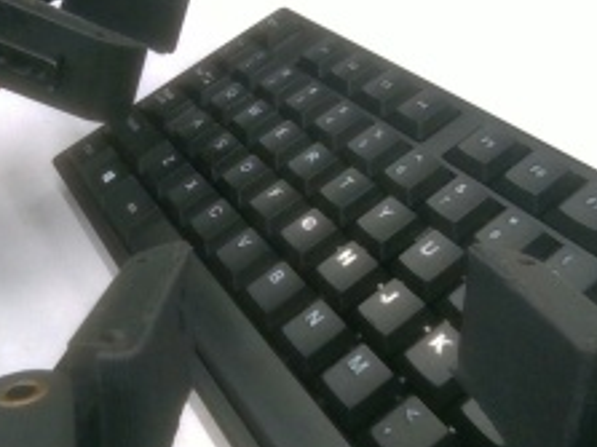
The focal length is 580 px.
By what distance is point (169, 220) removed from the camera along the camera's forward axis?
20.8 centimetres

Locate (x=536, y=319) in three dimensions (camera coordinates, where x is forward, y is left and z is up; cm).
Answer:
(7.9, -3.2, -1.3)

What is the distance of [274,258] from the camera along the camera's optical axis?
0.178 meters

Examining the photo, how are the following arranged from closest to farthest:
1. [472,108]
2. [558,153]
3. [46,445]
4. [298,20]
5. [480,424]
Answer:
[46,445] < [480,424] < [558,153] < [472,108] < [298,20]

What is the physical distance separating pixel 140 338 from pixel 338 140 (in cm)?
14.5

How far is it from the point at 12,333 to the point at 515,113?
0.204m

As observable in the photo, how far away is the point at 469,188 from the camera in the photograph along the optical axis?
17.3cm

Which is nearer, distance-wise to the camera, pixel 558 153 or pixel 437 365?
pixel 437 365

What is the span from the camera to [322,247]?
6.90 inches

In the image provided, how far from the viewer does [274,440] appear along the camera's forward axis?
14.1cm

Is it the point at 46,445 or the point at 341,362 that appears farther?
the point at 341,362

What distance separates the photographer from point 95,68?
0.486 feet

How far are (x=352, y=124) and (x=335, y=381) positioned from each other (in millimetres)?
96

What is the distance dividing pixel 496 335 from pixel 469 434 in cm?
5.3

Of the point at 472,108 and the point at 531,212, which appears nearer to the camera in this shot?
the point at 531,212

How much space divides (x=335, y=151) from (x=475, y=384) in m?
0.121

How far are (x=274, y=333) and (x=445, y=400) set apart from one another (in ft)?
0.163

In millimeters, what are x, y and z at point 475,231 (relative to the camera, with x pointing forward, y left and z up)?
(169, -50, -2)

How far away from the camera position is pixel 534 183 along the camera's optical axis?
0.169m

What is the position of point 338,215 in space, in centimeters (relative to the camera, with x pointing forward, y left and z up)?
(18.2, -1.2, 0.2)

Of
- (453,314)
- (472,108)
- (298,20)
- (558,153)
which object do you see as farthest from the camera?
(298,20)

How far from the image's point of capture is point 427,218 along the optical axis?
0.176 m

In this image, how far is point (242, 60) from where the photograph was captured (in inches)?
9.94
